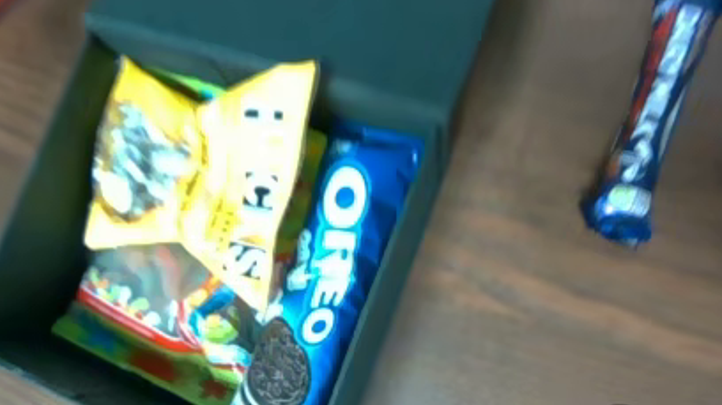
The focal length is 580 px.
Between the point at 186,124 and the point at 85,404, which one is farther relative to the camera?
the point at 186,124

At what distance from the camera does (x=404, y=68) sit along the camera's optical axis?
26.7 cm

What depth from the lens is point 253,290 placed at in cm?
27.0

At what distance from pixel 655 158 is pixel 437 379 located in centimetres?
15.6

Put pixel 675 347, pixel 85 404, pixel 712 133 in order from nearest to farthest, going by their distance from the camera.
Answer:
pixel 85 404, pixel 675 347, pixel 712 133

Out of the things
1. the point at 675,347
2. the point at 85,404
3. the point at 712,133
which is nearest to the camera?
the point at 85,404

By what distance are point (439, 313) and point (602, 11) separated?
0.641 feet

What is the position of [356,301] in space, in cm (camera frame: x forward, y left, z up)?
(26.8, 0.3, -4.7)

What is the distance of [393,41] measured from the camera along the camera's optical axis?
0.889 feet

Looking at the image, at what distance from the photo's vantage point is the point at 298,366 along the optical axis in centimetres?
25.7

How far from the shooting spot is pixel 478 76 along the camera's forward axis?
0.348 meters

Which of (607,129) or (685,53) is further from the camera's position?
(607,129)

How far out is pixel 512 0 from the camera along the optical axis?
35.6cm

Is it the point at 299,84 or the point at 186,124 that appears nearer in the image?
the point at 299,84

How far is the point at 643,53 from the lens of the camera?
337 mm

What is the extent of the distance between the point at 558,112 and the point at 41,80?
0.343m

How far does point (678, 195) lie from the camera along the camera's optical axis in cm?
31.7

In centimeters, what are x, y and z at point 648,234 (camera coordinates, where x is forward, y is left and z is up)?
(29.3, -13.9, -1.6)

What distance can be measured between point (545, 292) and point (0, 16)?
42.3 cm

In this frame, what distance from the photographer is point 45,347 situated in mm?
308

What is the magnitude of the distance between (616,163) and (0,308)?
0.326 metres

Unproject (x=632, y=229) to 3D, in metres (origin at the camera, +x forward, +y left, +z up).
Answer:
(0.293, -0.132, -0.014)

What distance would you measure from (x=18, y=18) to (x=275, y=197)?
0.940 ft
